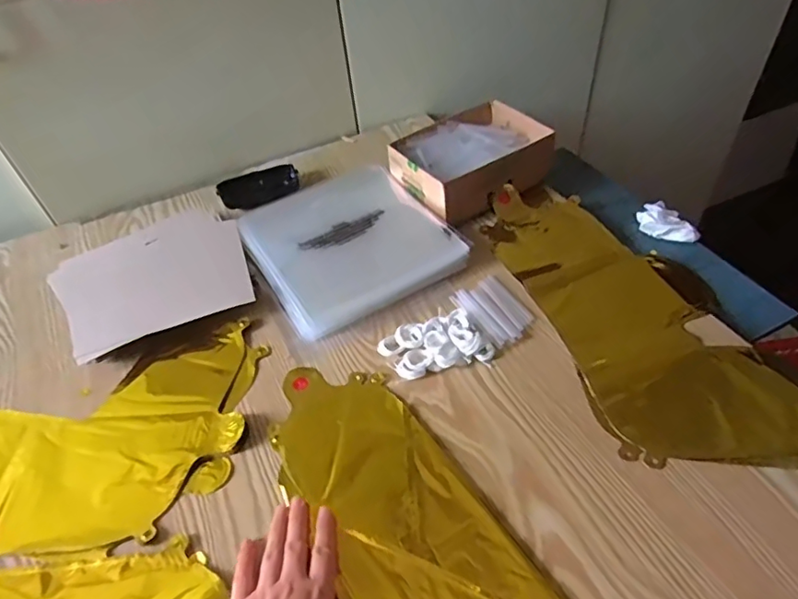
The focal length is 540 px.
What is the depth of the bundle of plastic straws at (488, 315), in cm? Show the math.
Opposite edges: (464, 289), (516, 340)
Physical size ≈ 7.9 cm
Size in the image = √((516 − 464)² + (340 − 289)²) = 73 px
Distance = focal length × physical size / size in the image = 540 × 7.9 / 73 = 58.4 cm
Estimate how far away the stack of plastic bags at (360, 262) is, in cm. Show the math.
Opposite edges: (289, 319), (461, 235)
Physical size ≈ 23.5 cm
Size in the image = √((461 − 289)² + (319 − 235)²) = 191 px
Distance = focal length × physical size / size in the image = 540 × 23.5 / 191 = 66.4 cm
